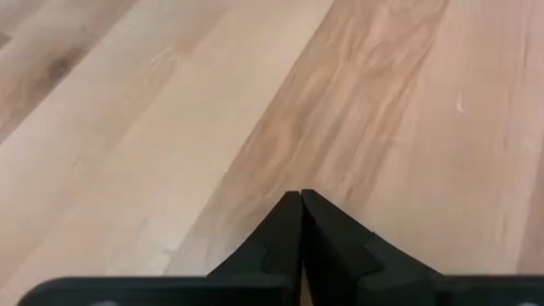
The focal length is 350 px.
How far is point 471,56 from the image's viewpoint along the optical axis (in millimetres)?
137

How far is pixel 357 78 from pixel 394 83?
14 millimetres

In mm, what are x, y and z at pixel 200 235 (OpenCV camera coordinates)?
(-23, 26, 112)

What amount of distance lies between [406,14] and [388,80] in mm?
37

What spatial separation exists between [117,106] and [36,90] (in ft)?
0.131

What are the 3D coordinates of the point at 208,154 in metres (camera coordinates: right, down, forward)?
(-0.023, 0.000, 0.126)

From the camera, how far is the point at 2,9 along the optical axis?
175 millimetres

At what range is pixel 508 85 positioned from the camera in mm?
130

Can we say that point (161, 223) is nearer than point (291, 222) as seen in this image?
No

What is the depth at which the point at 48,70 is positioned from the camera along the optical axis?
0.152 m

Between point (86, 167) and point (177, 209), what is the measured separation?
1.57 inches

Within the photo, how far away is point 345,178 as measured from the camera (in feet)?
0.386

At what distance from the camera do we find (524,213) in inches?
4.25

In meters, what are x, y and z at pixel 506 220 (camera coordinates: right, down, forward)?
(0.071, 0.020, 0.107)

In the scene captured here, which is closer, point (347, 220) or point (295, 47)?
point (347, 220)

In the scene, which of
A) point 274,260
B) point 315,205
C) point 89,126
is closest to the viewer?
point 274,260

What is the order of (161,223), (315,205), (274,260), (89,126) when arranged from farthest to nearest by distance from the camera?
1. (89,126)
2. (161,223)
3. (315,205)
4. (274,260)

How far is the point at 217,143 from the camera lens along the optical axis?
12.8cm

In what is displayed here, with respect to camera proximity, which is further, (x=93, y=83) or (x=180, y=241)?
(x=93, y=83)

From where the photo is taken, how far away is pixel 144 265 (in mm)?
109

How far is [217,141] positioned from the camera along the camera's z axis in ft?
0.421

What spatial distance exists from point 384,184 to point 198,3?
0.118 m

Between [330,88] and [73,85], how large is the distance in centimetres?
10.7
